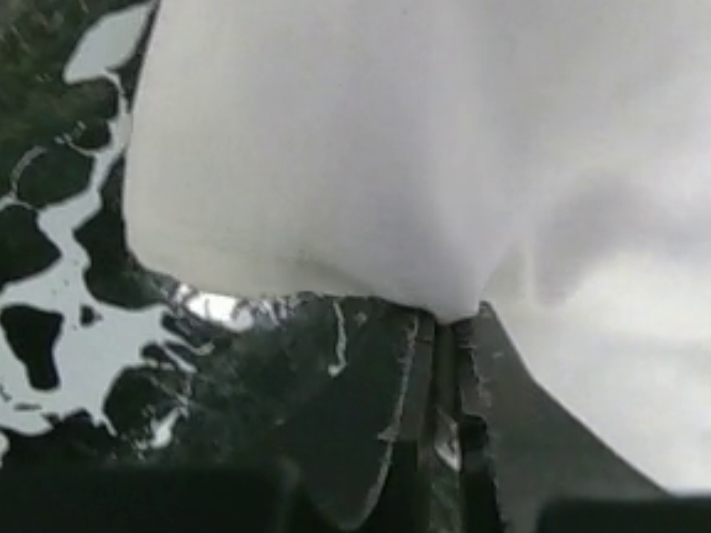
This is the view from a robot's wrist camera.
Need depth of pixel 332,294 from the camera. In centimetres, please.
16.8
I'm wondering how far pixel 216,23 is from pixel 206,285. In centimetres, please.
4.5
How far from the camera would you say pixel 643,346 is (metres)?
0.173
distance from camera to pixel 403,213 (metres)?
0.156
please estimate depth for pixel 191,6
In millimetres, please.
143
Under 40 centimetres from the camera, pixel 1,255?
yes
